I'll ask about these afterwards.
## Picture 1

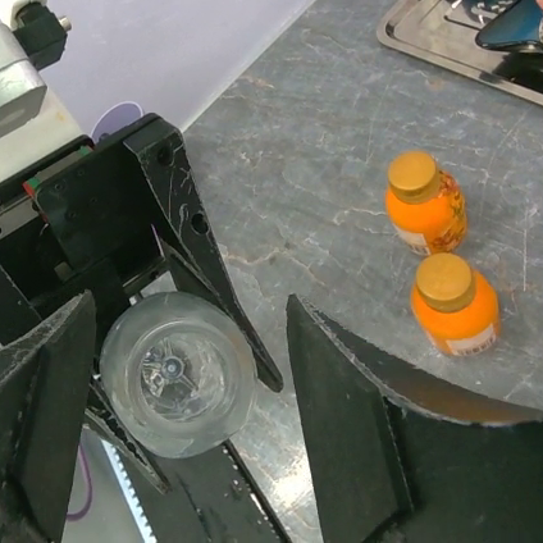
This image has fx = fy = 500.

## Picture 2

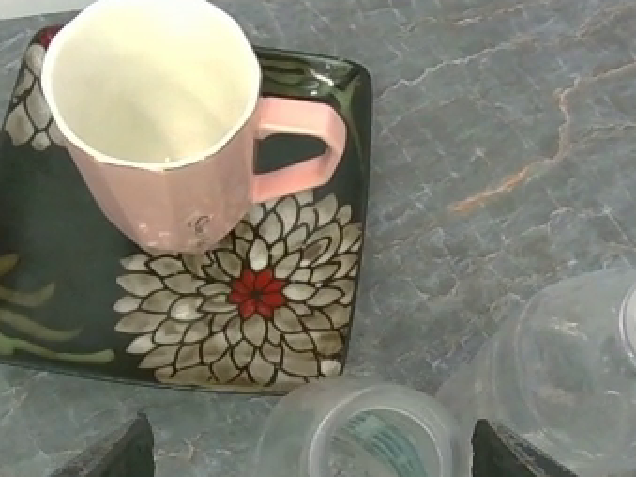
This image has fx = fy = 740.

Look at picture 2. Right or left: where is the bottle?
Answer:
right
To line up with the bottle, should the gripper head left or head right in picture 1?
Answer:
right
